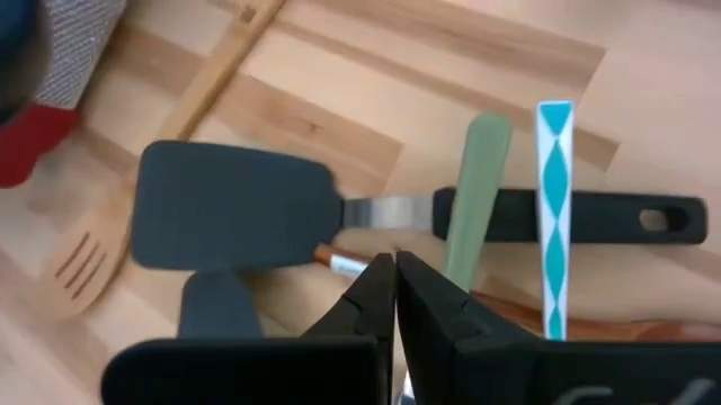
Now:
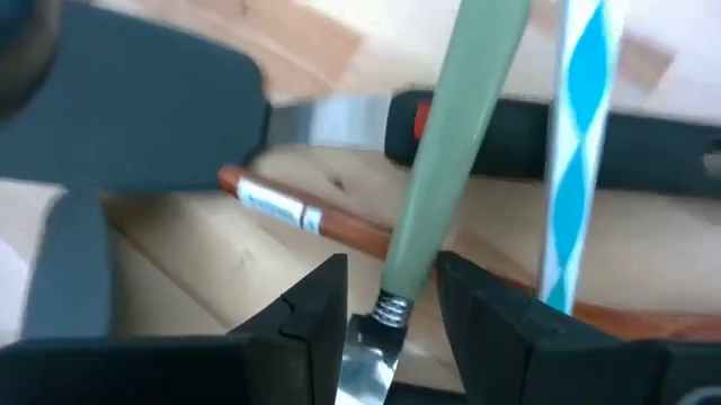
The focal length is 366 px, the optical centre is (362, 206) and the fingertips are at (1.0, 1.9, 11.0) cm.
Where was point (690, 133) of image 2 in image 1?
[630, 200]
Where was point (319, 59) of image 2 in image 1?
[371, 161]
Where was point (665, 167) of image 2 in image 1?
[615, 224]
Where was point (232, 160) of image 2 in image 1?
[321, 239]
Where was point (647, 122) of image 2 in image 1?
[599, 195]
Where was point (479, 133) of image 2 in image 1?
[489, 212]
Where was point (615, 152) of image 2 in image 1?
[580, 217]
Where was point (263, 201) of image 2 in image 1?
[349, 269]
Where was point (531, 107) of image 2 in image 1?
[523, 192]
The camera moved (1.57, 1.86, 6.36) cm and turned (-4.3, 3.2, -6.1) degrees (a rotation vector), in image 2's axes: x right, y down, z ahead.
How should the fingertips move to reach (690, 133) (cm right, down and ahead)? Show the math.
In image 1: (630, 200)
Lens distortion: small
Without the rotation = (630, 200) rotated by (4.3, -3.2, 6.1) degrees = (601, 200)
Parallax in x = 601 - 690 = -89 px
Pixels from centre = 601 - 362 = 239 px
Depth = (focal length * move right - pixels from centre * move ahead) / parallax = (366 * 1.57 - 239 * 6.36) / (-89) = (574.62 - 1520.04) / (-89) = -945.42 / (-89) = 10.6 cm
Right of the camera = (x - centre x) * depth / focal length = (690 - 362) * 10.6 / 366 = 9.5 cm
Down from the camera = (y - centre y) * depth / focal length = (133 - 206) * 10.6 / 366 = -2.1 cm
From the fingertips = (right, down, depth) - fingertips = (9.5, -2.1, 10.6) - (1.0, 1.9, 11.0) = (8.5, -4.0, -0.4) cm
Would the fingertips close on that exact spot? no
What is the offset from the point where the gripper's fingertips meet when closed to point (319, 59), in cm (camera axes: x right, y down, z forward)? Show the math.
In image 1: (371, 161)
Lens distortion: small
Without the rotation = (371, 161) rotated by (4.3, -3.2, 6.1) degrees = (357, 133)
Parallax in y = 133 - 59 = 74 px
Pixels from centre = 133 - 206 = -73 px
Depth = (focal length * move down - pixels from centre * move ahead) / parallax = (366 * 1.86 - (-73) * 6.36) / 74 = (680.76 - (-464.28)) / 74 = 1145.04 / 74 = 15.5 cm
Right of the camera = (x - centre x) * depth / focal length = (319 - 362) * 15.5 / 366 = -1.8 cm
Down from the camera = (y - centre y) * depth / focal length = (59 - 206) * 15.5 / 366 = -6.2 cm
From the fingertips = (right, down, depth) - fingertips = (-1.8, -6.2, 15.5) - (1.0, 1.9, 11.0) = (-2.8, -8.1, 4.5) cm
Would the fingertips close on that exact spot? no
